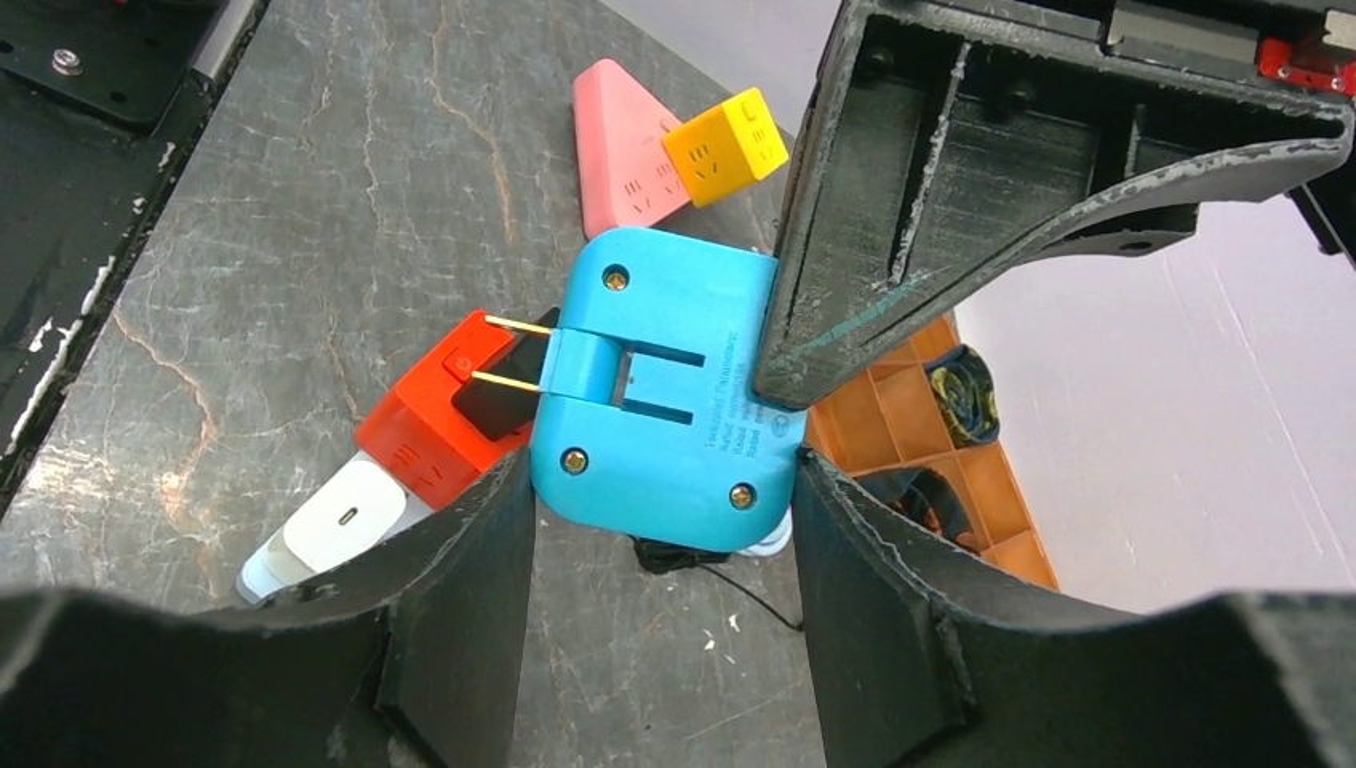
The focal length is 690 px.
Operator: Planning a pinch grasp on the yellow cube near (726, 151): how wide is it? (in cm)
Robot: 7.8
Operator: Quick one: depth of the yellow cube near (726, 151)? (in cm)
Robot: 48.8
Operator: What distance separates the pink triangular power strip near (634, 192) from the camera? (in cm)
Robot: 47.7
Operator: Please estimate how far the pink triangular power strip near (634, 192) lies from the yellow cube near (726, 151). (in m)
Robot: 0.073
